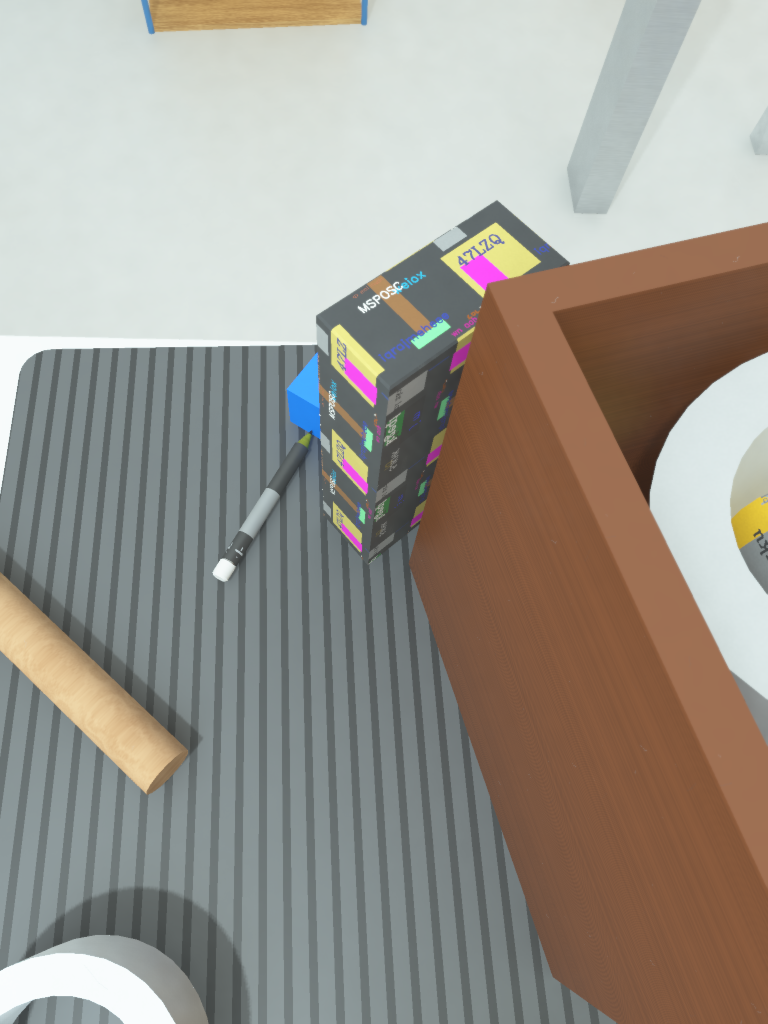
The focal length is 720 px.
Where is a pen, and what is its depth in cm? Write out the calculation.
Position in the image: (262, 509)
Edge pixels: (218, 578), (311, 430)
Apparent span = sqrt((311 - 218)**2 + (578 - 430)**2) = 175 px
Actual span ~ 9.9 cm
Distance from the camera = focal length * actual span / apparent span = 720 * 9.9 / 175 = 40.7 cm
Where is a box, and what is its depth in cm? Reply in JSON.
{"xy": [406, 372], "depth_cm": 23.2}
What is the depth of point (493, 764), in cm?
32.0
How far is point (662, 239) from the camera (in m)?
1.568
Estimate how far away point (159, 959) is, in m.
0.301
